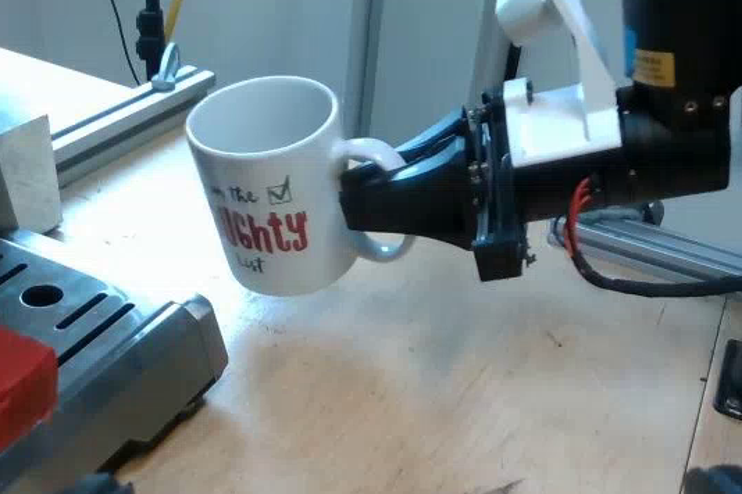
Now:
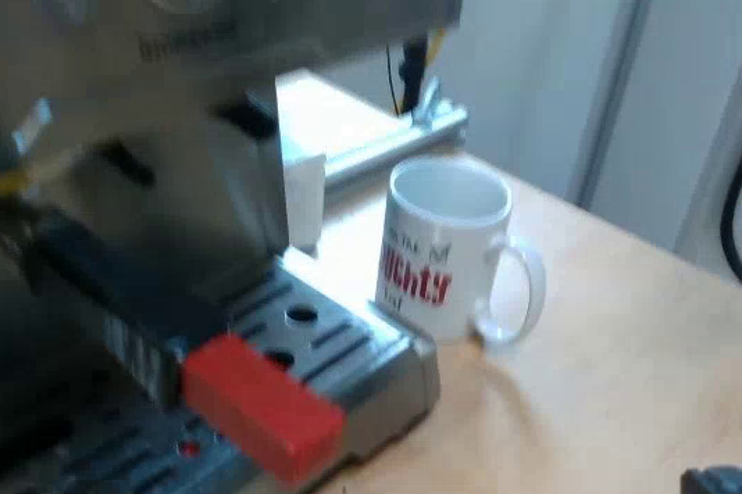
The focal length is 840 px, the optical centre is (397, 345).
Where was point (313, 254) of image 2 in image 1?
[56, 237]
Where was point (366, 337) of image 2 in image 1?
[126, 308]
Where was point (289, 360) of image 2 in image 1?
hidden
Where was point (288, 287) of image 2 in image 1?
[20, 268]
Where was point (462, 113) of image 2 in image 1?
[207, 73]
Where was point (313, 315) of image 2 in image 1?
[56, 295]
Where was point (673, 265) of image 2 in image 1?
hidden
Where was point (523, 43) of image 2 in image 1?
[266, 15]
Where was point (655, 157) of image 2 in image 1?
[417, 116]
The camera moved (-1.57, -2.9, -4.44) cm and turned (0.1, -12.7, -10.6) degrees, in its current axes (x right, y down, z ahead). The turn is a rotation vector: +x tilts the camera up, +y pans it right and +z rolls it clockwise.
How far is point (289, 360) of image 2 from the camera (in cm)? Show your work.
Match in image 1: hidden, so can't triangulate
Depth ≈ 45.7 cm
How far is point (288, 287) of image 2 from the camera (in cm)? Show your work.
Match in image 1: (20, 268)
Lens distortion: small
Without the rotation = (20, 268) rotated by (-0.1, 12.7, 10.6) degrees = (244, 228)
Parallax in y = 228 - 287 = -59 px
Pixels from centre = 228 - 345 = -117 px
Depth = (focal length * move down - pixels from centre * move ahead) / parallax = (840 * (-2.9) - (-117) * (-4.44)) / (-59) = (-2436 - 519.48) / (-59) = -2955.48 / (-59) = 50.1 cm
